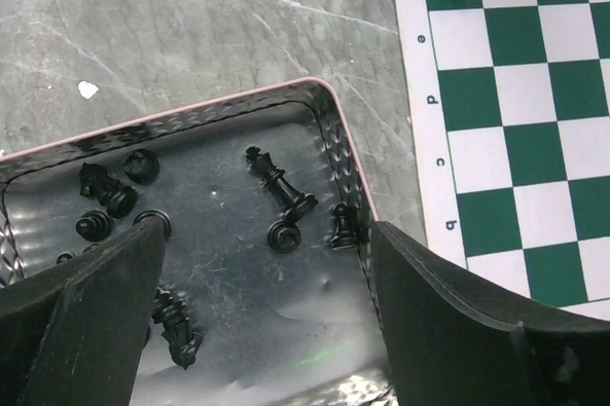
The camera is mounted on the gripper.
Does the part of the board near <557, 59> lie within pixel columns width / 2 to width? Yes.
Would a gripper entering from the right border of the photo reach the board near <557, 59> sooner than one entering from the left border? Yes.
